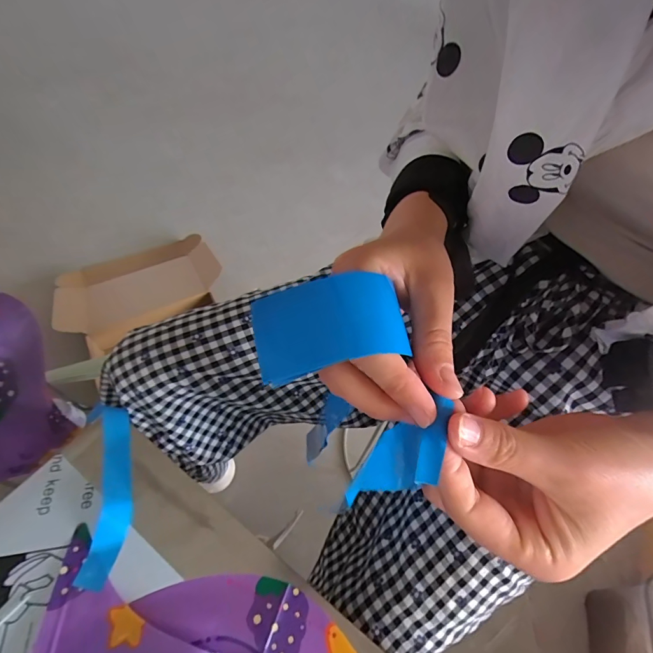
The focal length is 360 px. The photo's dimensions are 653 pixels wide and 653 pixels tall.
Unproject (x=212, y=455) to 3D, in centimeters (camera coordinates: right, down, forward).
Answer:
(-14.6, 16.6, 46.4)

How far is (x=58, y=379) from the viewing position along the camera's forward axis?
0.853 metres

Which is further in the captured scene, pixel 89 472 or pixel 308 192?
pixel 308 192

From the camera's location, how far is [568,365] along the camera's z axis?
29.7cm

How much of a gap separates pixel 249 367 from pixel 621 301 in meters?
0.360

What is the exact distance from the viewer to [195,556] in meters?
0.331

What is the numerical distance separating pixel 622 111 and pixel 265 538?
82.8cm

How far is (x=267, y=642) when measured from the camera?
0.298 metres

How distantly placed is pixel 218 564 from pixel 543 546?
287 millimetres

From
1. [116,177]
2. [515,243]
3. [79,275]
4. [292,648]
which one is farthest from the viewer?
[116,177]

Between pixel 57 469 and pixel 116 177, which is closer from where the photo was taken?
pixel 57 469

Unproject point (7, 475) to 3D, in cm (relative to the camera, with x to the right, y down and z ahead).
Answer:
(-47.0, 22.0, 53.3)

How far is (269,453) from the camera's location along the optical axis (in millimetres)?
836

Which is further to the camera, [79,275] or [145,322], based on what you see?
[79,275]

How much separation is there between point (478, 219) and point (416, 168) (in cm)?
7.6

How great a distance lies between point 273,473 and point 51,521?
20.52 inches

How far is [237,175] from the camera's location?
1.409 meters

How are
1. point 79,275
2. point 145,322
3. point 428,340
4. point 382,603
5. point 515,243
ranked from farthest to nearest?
1. point 79,275
2. point 145,322
3. point 382,603
4. point 515,243
5. point 428,340

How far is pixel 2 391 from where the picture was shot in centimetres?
51.3

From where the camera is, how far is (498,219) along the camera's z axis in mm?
250

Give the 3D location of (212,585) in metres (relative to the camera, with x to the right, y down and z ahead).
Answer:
(-0.101, 0.230, 0.321)

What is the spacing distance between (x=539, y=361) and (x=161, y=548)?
38.0 centimetres

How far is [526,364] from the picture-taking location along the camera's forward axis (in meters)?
0.317
